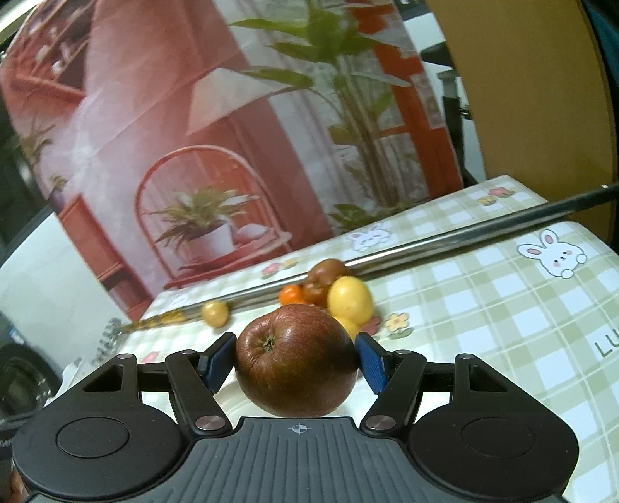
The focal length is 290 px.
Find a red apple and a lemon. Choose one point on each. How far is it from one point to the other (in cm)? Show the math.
Red apple: pixel (297, 360), depth ≈ 11.4 cm
Lemon: pixel (349, 297), depth ≈ 32.3 cm
Offset in the image plane ≈ 5.8 cm
Depth offset = 32.3 − 11.4 = 20.9 cm
Total distance = √(offset in the image plane² + depth offset²) = √(5.8² + 20.9²) = 21.7 cm
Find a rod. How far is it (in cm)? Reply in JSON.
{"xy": [433, 247], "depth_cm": 36.8}
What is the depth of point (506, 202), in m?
0.39
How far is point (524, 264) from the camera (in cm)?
28.0
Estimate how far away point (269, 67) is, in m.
0.56
